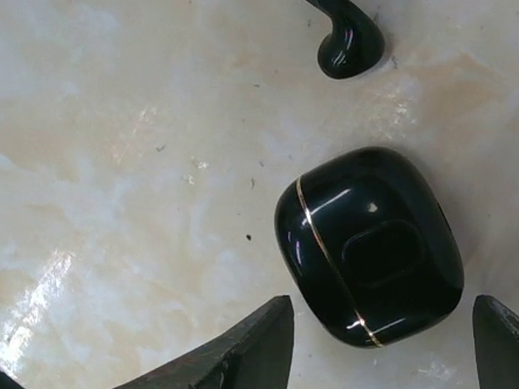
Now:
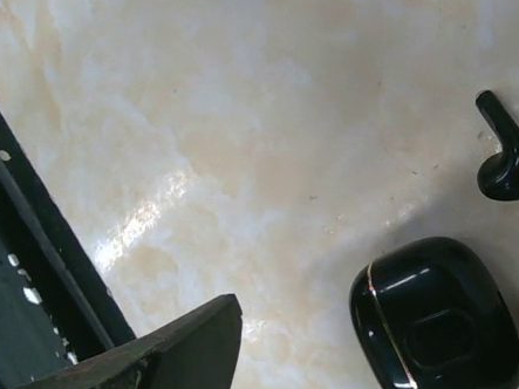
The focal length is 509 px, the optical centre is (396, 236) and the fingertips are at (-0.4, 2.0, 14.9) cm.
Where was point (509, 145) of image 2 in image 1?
[339, 19]
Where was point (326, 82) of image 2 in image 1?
[132, 18]
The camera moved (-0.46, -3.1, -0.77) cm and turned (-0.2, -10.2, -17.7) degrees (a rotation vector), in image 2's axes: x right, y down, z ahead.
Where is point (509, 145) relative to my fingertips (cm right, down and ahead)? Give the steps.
Match in image 1: (339, 19)
Lens distortion: small
Without the rotation = (339, 19) rotated by (0.2, 10.2, 17.7) degrees = (498, 22)
Parallax in y = 22 - 145 = -123 px
Pixels from centre = 22 - 236 = -214 px
Depth = (focal length * move down - pixels from centre * move ahead) / parallax = (509 * (-3.1) - (-214) * (-0.77)) / (-123) = (-1577.9 - 164.78) / (-123) = -1742.68 / (-123) = 14.2 cm
Right of the camera = (x - centre x) * depth / focal length = (509 - 396) * 14.2 / 509 = 3.2 cm
Down from the camera = (y - centre y) * depth / focal length = (145 - 236) * 14.2 / 509 = -2.5 cm
From the fingertips = (right, down, depth) - fingertips = (3.2, -2.5, 14.2) - (-0.4, 2.0, 14.9) = (3.6, -4.5, -0.7) cm
Between the fingers? no
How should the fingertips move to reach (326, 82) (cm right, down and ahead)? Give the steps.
Match in image 1: (132, 18)
Lens distortion: small
Without the rotation = (132, 18) rotated by (0.2, 10.2, 17.7) degrees = (309, -24)
Parallax in y = -24 - 82 = -106 px
Pixels from centre = -24 - 236 = -260 px
Depth = (focal length * move down - pixels from centre * move ahead) / parallax = (509 * (-3.1) - (-260) * (-0.77)) / (-106) = (-1577.9 - 200.2) / (-106) = -1778.1 / (-106) = 16.8 cm
Right of the camera = (x - centre x) * depth / focal length = (326 - 396) * 16.8 / 509 = -2.3 cm
Down from the camera = (y - centre y) * depth / focal length = (82 - 236) * 16.8 / 509 = -5.1 cm
From the fingertips = (right, down, depth) - fingertips = (-2.3, -5.1, 16.8) - (-0.4, 2.0, 14.9) = (-1.9, -7.1, 1.9) cm
Between the fingers? no
